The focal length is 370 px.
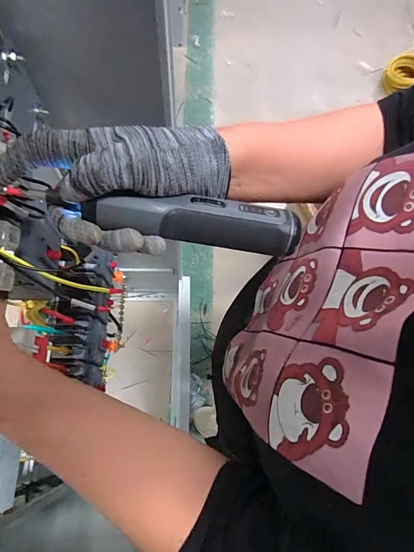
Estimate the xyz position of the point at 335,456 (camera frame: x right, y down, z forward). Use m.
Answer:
(0.063, 0.088, 0.177)

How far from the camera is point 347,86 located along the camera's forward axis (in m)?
1.874

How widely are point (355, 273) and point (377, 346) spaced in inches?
2.28

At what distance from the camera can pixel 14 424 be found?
233 mm

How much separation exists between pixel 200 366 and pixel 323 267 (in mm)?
1113

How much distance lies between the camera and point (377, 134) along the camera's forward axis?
0.315 m

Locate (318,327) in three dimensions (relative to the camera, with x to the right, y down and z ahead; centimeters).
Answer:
(6.8, 3.2, 22.4)

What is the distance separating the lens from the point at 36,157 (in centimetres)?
25.1

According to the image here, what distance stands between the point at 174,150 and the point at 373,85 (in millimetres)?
2077

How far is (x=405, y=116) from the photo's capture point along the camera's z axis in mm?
319

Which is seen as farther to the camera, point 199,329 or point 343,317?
point 199,329

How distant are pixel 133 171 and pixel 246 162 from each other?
0.089m

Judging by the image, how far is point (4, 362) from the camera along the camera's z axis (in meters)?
0.239

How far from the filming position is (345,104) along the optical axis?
1.881 meters

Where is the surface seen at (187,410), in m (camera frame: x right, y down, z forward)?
(-0.063, 0.429, 1.165)

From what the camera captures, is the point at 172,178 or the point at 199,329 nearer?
the point at 172,178

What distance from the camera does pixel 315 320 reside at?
0.230m

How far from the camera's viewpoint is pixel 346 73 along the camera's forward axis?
1.871 m

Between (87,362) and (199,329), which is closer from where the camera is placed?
(87,362)

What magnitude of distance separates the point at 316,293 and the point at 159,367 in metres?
1.147

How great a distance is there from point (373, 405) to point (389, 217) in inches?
4.40

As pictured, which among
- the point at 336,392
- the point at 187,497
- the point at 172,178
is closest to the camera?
the point at 336,392

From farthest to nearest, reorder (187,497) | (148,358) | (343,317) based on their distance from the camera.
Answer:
1. (148,358)
2. (187,497)
3. (343,317)
